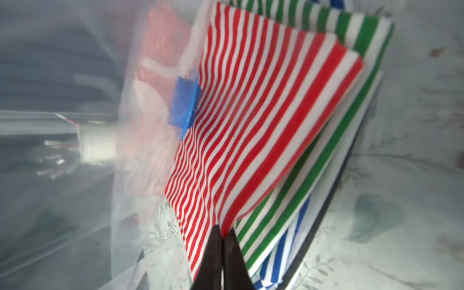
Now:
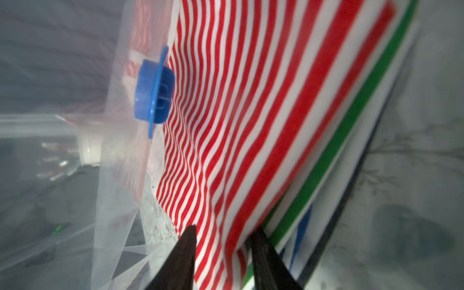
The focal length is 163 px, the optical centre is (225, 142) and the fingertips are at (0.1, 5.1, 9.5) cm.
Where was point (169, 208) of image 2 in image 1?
[175, 203]
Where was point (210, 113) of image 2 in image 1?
[218, 120]
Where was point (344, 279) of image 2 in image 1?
[334, 251]
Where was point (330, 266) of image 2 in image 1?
[323, 242]
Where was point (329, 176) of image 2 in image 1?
[324, 172]
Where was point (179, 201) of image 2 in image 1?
[184, 195]
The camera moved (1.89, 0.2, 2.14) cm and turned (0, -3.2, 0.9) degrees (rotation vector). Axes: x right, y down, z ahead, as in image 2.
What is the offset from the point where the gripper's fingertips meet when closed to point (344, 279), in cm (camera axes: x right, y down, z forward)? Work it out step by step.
Same point in image 1: (334, 251)
Lens distortion: small
Without the rotation = (334, 251) rotated by (0, 3.2, -0.9) degrees = (350, 254)
Disparity in y = 254 − 279 = -25 px
Pixels from centre = 254 − 142 = 112 px
Depth = (focal length × move down − pixels from centre × move ahead) ÷ disparity = (163 × 0.2 − 112 × 2.14) ÷ (-25) = (32.6 − 239.68) ÷ (-25) = -207.08 ÷ (-25) = 8.3 cm
Right of the camera ≈ 6.1 cm
Down from the camera ≈ 6.5 cm
Offset = (right, down, depth) − fingertips = (6.1, 6.5, 8.3) − (0.1, 5.1, 9.5) = (6.0, 1.4, -1.2) cm
Would closing now pinch that exact spot? no
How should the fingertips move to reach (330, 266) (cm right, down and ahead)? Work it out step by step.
Same point in image 1: (323, 242)
Lens distortion: small
Without the rotation = (323, 242) rotated by (0, 3.2, -0.9) degrees = (337, 244)
Disparity in y = 244 − 266 = -22 px
Pixels from centre = 244 − 142 = 102 px
Depth = (focal length × move down − pixels from centre × move ahead) ÷ disparity = (163 × 0.2 − 102 × 2.14) ÷ (-22) = (32.6 − 218.28) ÷ (-22) = -185.68 ÷ (-22) = 8.4 cm
Right of the camera ≈ 5.5 cm
Down from the camera ≈ 6.0 cm
Offset = (right, down, depth) − fingertips = (5.5, 6.0, 8.4) − (0.1, 5.1, 9.5) = (5.4, 0.9, -1.1) cm
Would closing now pinch that exact spot? no
